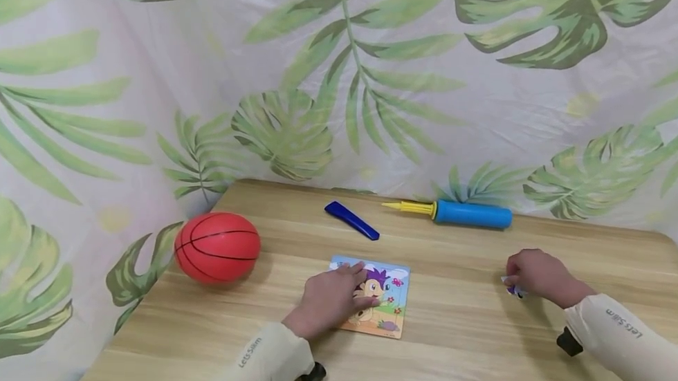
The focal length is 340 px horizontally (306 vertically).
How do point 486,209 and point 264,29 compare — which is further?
point 486,209

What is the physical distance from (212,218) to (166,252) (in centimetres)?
15.6

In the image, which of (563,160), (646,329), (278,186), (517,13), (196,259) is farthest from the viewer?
(278,186)

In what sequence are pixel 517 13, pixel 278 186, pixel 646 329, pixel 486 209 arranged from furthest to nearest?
pixel 278 186 → pixel 486 209 → pixel 517 13 → pixel 646 329

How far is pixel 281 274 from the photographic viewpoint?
611 mm

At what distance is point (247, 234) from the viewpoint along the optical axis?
0.577 meters

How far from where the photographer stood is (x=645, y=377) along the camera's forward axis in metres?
0.330

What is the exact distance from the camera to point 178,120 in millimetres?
676

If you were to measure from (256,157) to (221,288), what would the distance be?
12.94 inches

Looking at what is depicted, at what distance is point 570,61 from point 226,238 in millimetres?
601

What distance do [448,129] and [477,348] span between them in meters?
0.419

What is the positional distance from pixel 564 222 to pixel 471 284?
0.316 meters

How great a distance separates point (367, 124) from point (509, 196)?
360 mm

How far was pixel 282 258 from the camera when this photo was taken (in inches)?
25.24

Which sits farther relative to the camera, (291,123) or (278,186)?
(278,186)

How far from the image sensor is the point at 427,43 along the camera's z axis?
51.8 cm

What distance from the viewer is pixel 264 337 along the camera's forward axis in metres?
0.429

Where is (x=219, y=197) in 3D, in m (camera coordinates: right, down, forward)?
(-0.265, 0.020, 0.800)

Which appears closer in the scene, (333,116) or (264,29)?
(264,29)

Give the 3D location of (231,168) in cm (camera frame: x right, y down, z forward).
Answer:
(-24.1, -5.5, 80.6)

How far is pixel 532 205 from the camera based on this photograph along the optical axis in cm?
70.1

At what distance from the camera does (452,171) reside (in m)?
0.673

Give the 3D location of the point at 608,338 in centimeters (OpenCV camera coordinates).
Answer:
(32.9, 20.2, 36.3)
